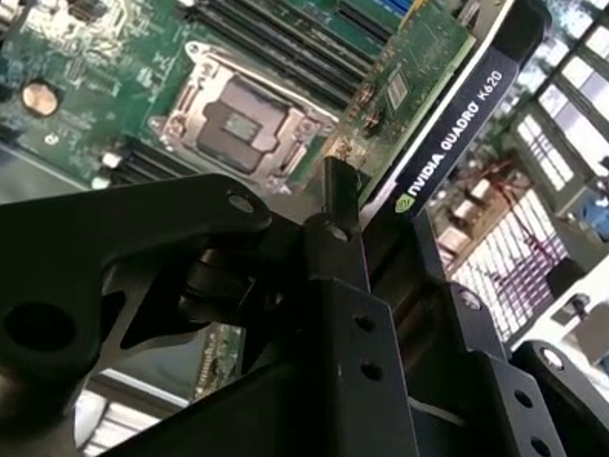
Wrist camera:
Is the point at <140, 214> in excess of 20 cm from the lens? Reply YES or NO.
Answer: NO
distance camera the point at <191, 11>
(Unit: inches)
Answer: Roughly 13.8 in
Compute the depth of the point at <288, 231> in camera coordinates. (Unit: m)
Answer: Roughly 0.116 m
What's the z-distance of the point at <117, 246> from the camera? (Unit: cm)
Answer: Roughly 8.8 cm
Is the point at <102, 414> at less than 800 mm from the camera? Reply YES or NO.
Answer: YES
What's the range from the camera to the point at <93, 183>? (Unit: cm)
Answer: Roughly 39.4 cm
